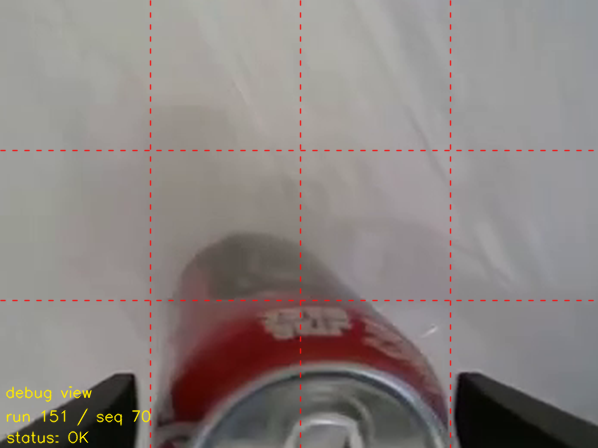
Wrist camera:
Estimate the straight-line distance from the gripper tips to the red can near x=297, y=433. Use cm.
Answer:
1.1 cm
